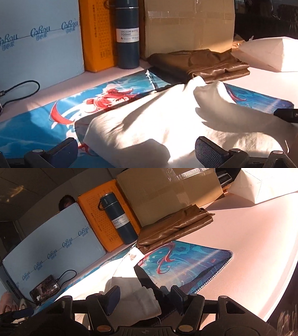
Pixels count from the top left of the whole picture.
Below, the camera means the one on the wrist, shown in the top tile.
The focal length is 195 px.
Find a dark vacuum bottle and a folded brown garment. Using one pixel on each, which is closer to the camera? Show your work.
Dark vacuum bottle: at (127, 30), depth ~ 51.4 cm
Folded brown garment: at (201, 65), depth ~ 45.3 cm
Comparison: 45.3 < 51.4
Closer: folded brown garment
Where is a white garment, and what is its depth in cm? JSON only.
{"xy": [162, 129], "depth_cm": 22.5}
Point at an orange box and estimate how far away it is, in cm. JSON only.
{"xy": [97, 19], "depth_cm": 50.1}
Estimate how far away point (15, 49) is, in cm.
35.7
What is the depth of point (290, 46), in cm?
45.2
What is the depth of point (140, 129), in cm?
22.0
